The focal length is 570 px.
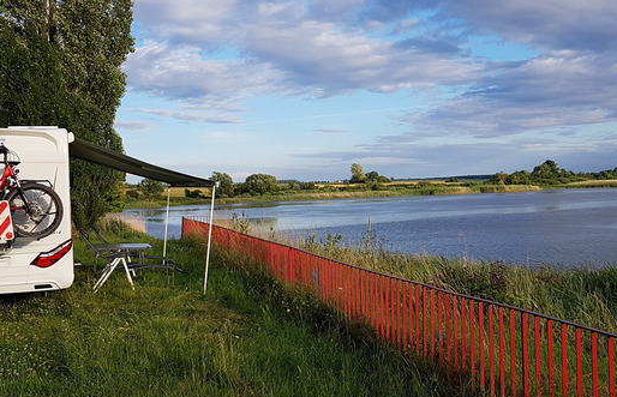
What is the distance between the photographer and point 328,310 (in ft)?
23.9

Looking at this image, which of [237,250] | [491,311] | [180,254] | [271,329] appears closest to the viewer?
[491,311]

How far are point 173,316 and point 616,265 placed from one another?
1009 centimetres

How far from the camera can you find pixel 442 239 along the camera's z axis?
22409 mm

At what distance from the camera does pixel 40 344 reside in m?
5.75

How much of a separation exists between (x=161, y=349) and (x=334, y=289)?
246cm

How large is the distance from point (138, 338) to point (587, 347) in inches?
207

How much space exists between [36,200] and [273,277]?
3873mm

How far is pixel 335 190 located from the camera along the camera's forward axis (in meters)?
72.4

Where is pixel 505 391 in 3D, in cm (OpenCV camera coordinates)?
(149, 146, 442)

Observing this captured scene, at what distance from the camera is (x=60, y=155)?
299 inches

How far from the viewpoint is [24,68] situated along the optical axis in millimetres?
14697

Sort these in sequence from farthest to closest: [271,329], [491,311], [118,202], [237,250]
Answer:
[118,202]
[237,250]
[271,329]
[491,311]

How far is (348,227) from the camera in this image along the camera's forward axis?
28.5 meters

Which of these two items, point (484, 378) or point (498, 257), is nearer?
point (484, 378)

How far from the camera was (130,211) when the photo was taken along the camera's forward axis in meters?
55.4

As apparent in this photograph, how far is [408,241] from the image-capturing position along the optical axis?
21808 mm

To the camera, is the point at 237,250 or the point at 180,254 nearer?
the point at 237,250

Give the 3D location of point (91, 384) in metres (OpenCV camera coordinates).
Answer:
(-1.74, 1.49, 4.53)

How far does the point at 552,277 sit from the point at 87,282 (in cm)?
921

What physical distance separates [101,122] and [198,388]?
16.0 metres

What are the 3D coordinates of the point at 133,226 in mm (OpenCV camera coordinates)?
(-7602, 1205, 24417)
